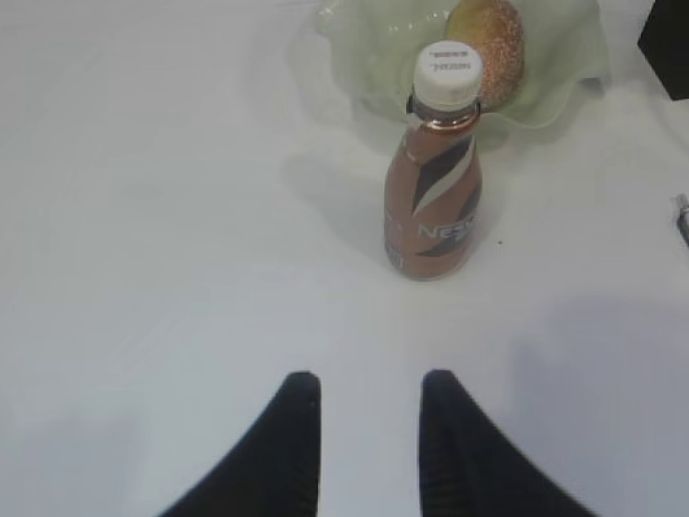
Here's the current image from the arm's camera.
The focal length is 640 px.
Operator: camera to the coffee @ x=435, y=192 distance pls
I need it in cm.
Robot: Estimated at 35.0 cm.
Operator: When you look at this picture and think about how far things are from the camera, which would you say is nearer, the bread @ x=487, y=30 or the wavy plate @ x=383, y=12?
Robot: The closer one is the bread.
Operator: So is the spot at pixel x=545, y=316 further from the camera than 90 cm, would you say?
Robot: no
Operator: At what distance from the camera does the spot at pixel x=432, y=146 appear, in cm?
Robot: 32.7 cm, roughly.
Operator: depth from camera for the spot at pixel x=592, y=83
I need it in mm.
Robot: It's roughly 520 mm from the lens.
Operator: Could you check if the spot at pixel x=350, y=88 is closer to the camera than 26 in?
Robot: yes
